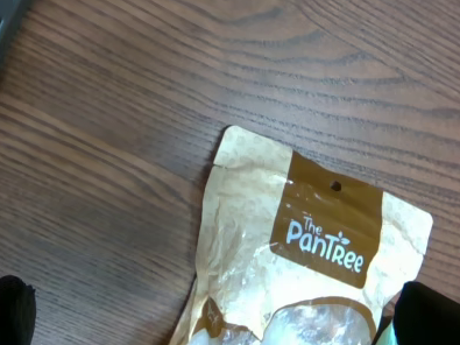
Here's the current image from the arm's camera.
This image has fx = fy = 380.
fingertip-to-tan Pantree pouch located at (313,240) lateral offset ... right 6.0 centimetres
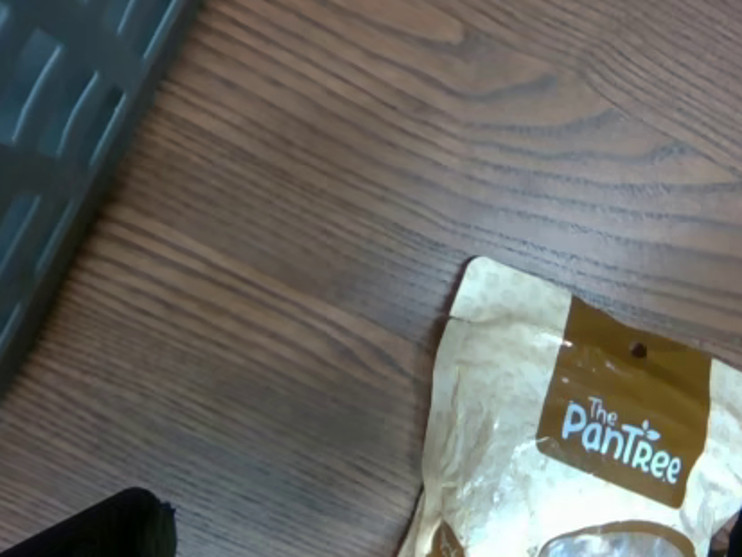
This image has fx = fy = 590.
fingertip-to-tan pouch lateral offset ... right 6.0 centimetres
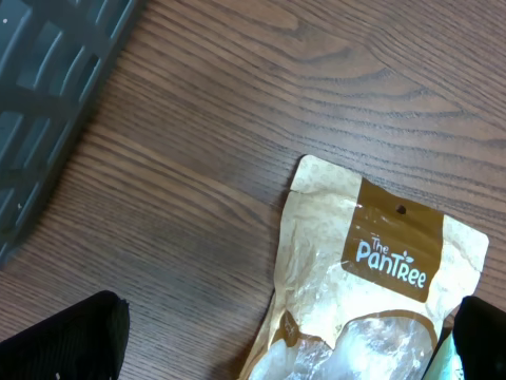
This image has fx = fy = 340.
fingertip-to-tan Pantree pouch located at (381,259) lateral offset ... right 6.0 centimetres
